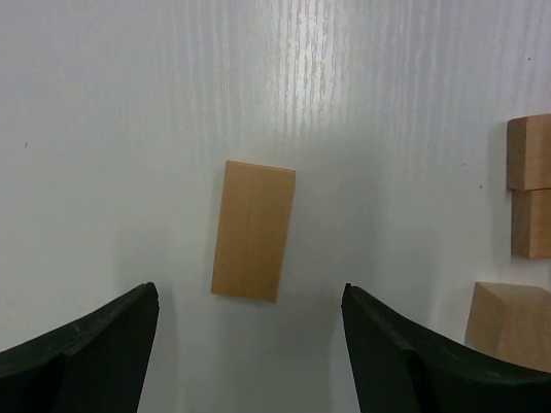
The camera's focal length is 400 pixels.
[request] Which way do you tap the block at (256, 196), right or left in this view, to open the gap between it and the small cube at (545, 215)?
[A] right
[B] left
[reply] B
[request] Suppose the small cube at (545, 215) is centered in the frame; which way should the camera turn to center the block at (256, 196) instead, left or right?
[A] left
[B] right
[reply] A
